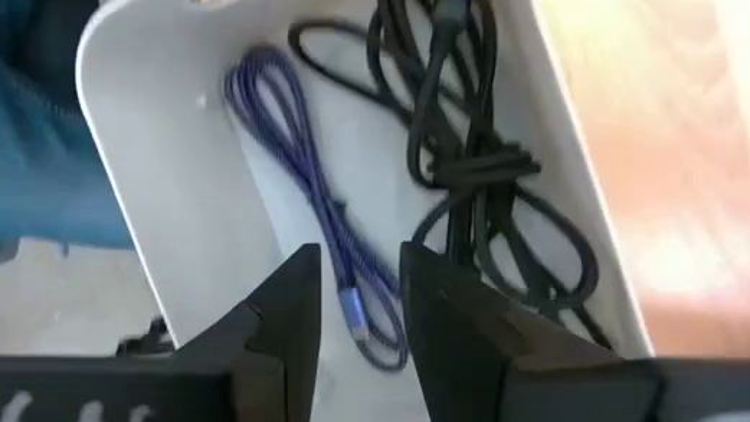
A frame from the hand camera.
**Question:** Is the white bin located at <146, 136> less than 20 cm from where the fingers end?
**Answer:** yes

